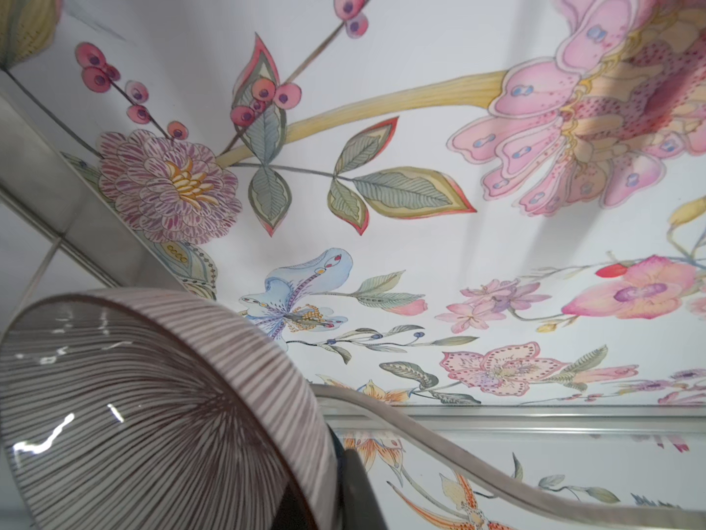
the ribbed bowl at pixel (152, 432) sideways distance from gripper	6.3 centimeters left.
the ribbed bowl at pixel (152, 432) depth	12.2 centimeters.
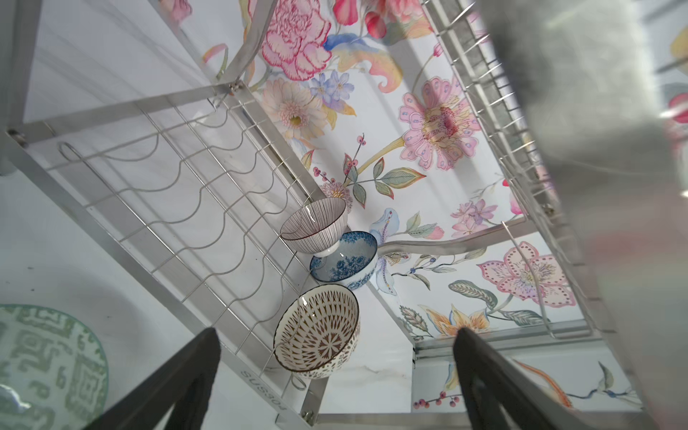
the brown lattice bowl at pixel (316, 331) sideways distance from gripper	2.3 centimeters left.
the brown lattice bowl at pixel (316, 331) depth	33.8 centimeters.
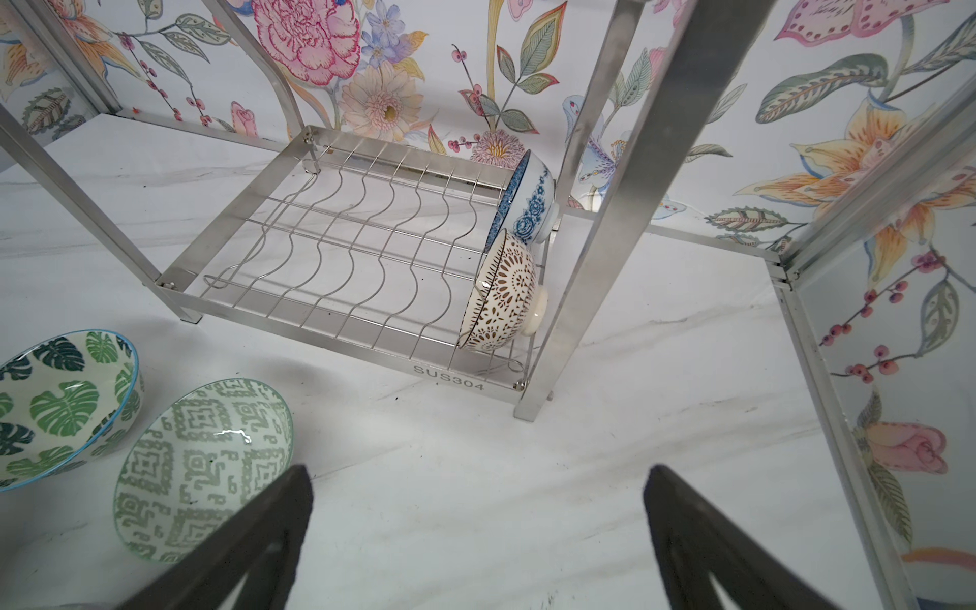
the geometric bowl at pixel (206, 469) sideways distance from gripper	22.7 centimeters left.
the geometric bowl at pixel (206, 469) depth	28.9 centimeters.
